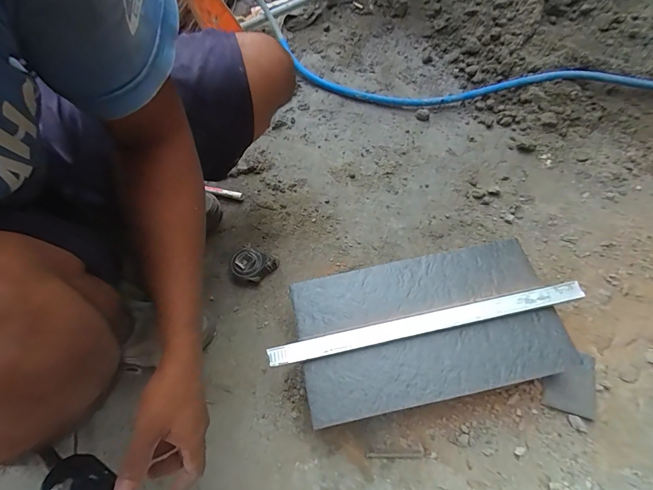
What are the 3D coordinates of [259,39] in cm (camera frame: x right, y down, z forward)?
(-9.2, -28.2, 47.8)

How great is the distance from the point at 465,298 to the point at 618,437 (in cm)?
29.2

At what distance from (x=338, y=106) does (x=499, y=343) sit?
25.86 inches

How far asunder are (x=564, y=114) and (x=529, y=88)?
10.5 centimetres

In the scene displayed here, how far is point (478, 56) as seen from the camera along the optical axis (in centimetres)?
94.9

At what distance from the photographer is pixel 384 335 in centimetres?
52.0

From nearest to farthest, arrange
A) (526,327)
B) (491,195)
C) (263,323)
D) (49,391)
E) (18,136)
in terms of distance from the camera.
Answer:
(49,391) < (18,136) < (526,327) < (263,323) < (491,195)

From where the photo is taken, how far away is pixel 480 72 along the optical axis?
93.4 centimetres

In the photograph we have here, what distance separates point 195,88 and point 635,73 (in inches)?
41.37

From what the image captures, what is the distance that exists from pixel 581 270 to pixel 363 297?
44.4cm

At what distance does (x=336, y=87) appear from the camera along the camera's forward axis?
0.902m

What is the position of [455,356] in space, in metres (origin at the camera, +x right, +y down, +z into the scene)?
(0.191, 0.165, 0.516)

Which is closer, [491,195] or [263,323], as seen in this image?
[263,323]

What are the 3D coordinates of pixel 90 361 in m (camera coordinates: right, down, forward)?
(-0.141, 0.070, 0.208)

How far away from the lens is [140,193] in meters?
0.342

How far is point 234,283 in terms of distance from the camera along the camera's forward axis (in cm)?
68.4

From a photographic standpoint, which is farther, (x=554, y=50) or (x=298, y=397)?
(x=554, y=50)

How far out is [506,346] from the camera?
52.1 cm

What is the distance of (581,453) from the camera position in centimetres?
51.4

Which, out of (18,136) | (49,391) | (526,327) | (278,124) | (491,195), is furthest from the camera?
(278,124)

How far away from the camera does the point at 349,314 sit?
1.794ft

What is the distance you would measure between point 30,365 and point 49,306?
31mm

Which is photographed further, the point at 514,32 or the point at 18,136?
the point at 514,32
